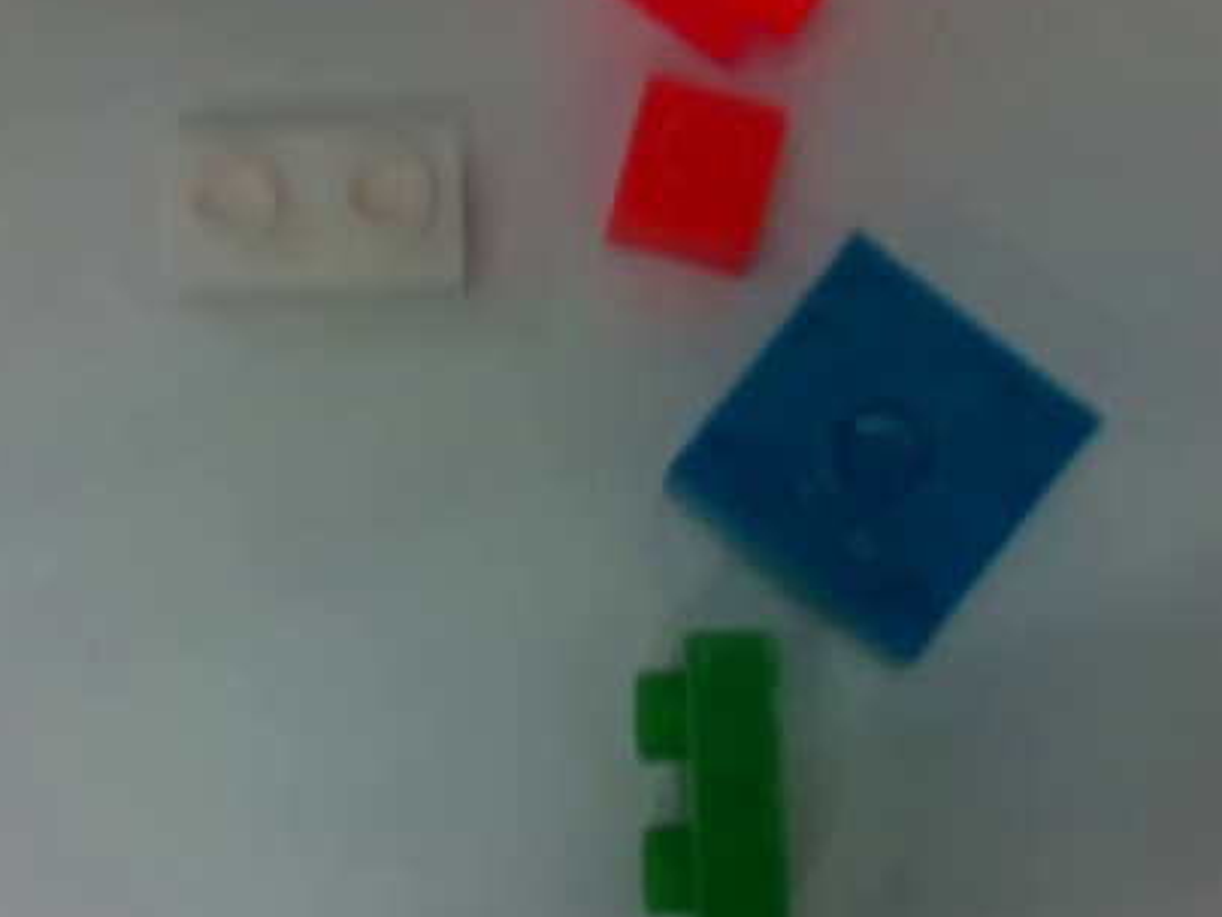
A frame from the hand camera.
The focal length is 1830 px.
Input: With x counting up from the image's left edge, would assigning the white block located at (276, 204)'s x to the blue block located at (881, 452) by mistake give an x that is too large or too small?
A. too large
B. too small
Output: B
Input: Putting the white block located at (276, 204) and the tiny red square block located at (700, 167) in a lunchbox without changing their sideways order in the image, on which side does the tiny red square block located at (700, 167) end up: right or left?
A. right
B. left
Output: A
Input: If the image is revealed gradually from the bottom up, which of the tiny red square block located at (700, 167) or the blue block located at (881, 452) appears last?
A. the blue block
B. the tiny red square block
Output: B
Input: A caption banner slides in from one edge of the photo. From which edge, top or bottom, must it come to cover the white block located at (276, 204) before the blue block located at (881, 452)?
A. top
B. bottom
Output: A
